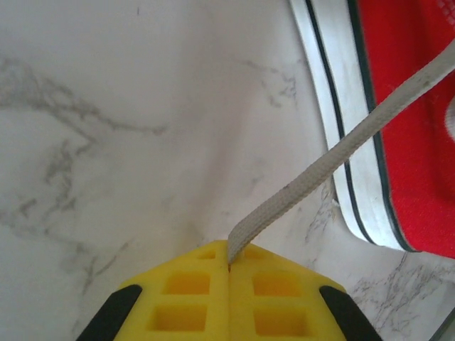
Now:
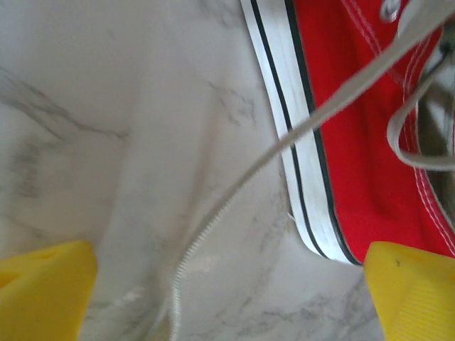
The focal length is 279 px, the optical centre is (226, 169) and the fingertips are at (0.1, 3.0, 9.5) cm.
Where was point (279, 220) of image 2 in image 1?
[324, 207]
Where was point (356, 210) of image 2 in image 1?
[414, 197]
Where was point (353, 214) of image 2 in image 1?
[412, 201]
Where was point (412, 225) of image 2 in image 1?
out of view
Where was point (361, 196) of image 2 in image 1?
[421, 182]
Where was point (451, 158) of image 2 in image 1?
out of view
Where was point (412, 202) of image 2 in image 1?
out of view
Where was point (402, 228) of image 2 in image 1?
out of view
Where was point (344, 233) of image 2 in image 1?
[399, 220]
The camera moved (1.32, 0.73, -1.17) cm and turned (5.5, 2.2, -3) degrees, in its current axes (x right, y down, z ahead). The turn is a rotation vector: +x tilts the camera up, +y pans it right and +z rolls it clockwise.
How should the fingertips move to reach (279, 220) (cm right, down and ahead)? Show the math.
In image 1: (324, 207)
Lens distortion: small
With the camera's turn undone = (324, 207) rotated by (-5.5, -2.2, 3) degrees = (311, 239)
Disparity in x = 311 - 279 = 32 px
Pixels from centre = 311 - 226 = 85 px
Depth = (focal length * move right - pixels from centre * move ahead) / disparity = (279 * 1.32 - 85 * (-1.17)) / 32 = (368.28 - (-99.45)) / 32 = 467.73 / 32 = 14.6 cm
Right of the camera = (x - centre x) * depth / focal length = (279 - 226) * 14.6 / 279 = 2.8 cm
Down from the camera = (y - centre y) * depth / focal length = (220 - 169) * 14.6 / 279 = 2.7 cm
Offset = (right, down, depth) - fingertips = (2.8, 2.7, 14.6) - (0.1, 3.0, 9.5) = (2.7, -0.3, 5.1) cm
Is that point where the fingertips would close? no
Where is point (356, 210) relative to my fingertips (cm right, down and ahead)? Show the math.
In image 1: (414, 197)
Lens distortion: small
With the camera's turn undone = (414, 197) rotated by (-5.5, -2.2, 3) degrees = (399, 233)
Disparity in x = 399 - 356 = 43 px
Pixels from centre = 399 - 226 = 173 px
Depth = (focal length * move right - pixels from centre * move ahead) / disparity = (279 * 1.32 - 173 * (-1.17)) / 43 = (368.28 - (-202.41)) / 43 = 570.69 / 43 = 13.3 cm
Right of the camera = (x - centre x) * depth / focal length = (356 - 226) * 13.3 / 279 = 6.2 cm
Down from the camera = (y - centre y) * depth / focal length = (210 - 169) * 13.3 / 279 = 2.0 cm
Offset = (right, down, depth) - fingertips = (6.2, 2.0, 13.3) - (0.1, 3.0, 9.5) = (6.1, -1.0, 3.8) cm
Is that point where the fingertips would close? no
